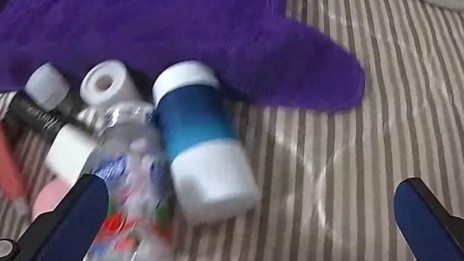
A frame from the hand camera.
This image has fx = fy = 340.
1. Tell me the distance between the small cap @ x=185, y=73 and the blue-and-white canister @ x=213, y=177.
roughly 0.057 metres
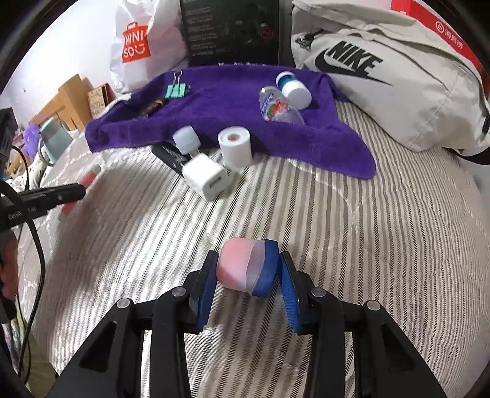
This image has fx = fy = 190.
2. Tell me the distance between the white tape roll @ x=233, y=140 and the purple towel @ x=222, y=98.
roughly 0.141 metres
